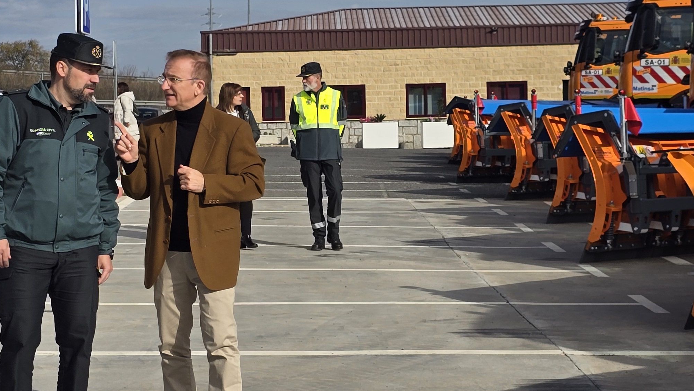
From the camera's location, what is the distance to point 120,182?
261 inches

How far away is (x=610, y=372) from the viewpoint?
24.5ft

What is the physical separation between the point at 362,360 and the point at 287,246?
6278 mm

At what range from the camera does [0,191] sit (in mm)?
5571

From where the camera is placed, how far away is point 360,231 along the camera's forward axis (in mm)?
15732

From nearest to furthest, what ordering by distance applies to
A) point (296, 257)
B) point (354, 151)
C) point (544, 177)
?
point (296, 257), point (544, 177), point (354, 151)

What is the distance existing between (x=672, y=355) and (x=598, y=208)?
15.3 feet

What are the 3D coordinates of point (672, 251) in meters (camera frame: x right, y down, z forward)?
(3.21, 0.55, 12.71)

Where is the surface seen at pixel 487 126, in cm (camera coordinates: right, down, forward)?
(265, -131, 2426)

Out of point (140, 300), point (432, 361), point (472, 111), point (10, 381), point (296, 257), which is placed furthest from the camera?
point (472, 111)

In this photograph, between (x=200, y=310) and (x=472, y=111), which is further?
(x=472, y=111)

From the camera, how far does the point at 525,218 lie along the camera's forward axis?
17.3 m

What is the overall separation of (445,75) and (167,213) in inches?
1775

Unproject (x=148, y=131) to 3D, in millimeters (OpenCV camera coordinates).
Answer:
(-929, -300, 5995)

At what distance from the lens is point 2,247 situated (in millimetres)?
5457

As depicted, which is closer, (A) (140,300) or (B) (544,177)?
(A) (140,300)

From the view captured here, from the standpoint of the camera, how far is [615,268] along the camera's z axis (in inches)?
473

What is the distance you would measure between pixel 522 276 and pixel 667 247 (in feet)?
6.34

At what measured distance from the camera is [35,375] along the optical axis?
7.58 meters

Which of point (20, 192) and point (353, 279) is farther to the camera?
point (353, 279)

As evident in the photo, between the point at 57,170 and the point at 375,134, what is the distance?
121 ft

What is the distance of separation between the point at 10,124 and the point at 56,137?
0.21 meters

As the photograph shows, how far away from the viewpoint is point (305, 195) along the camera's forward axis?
21309 mm
